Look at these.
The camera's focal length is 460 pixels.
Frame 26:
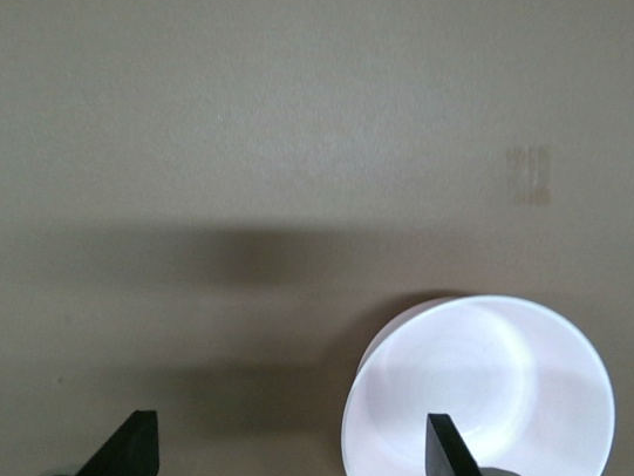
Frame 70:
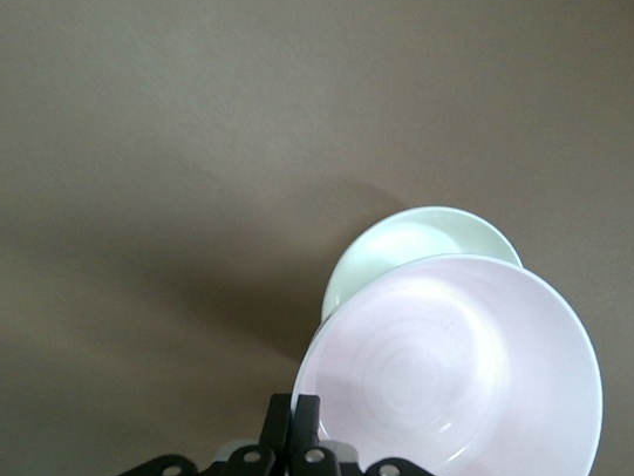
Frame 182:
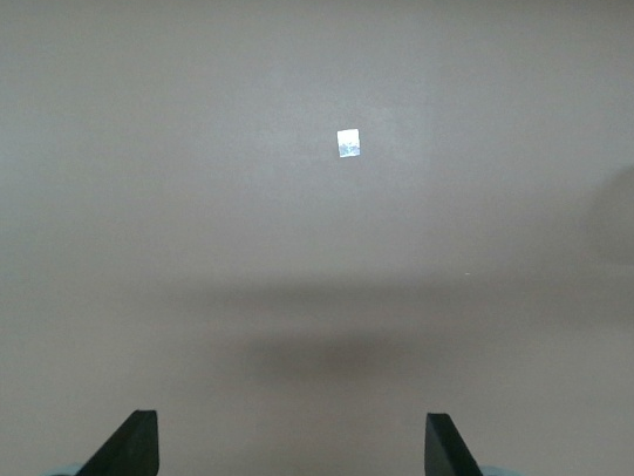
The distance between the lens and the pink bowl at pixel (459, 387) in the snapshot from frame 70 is 20.6 centimetres.
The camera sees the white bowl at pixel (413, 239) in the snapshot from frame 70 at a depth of 27.7 centimetres.
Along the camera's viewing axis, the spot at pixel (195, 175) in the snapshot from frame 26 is 22.0 centimetres out.
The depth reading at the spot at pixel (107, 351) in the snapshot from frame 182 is 58.2 centimetres.
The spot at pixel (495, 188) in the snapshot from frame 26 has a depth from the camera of 22.6 centimetres.
